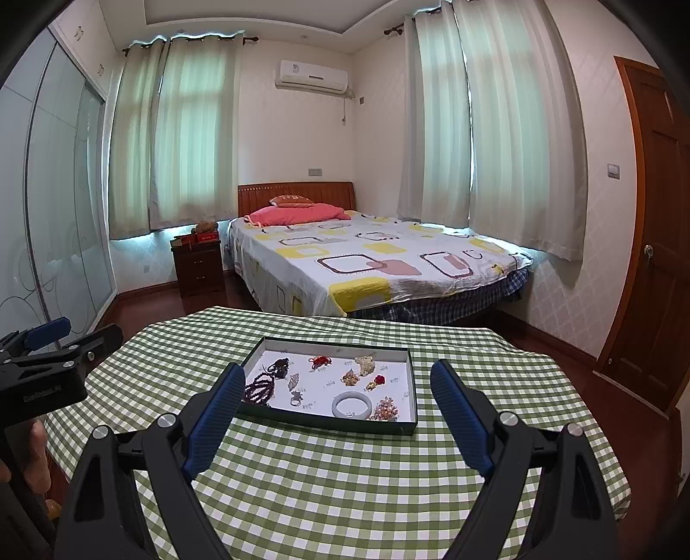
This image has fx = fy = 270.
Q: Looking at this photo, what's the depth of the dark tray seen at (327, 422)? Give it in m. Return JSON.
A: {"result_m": 0.38}
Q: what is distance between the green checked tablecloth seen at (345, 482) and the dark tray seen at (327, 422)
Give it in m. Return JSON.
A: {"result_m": 0.10}
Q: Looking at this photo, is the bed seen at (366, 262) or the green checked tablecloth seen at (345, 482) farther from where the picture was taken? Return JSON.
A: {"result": "bed"}
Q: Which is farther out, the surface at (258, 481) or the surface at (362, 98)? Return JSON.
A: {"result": "surface at (362, 98)"}
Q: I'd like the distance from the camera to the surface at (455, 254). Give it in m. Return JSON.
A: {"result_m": 1.27}
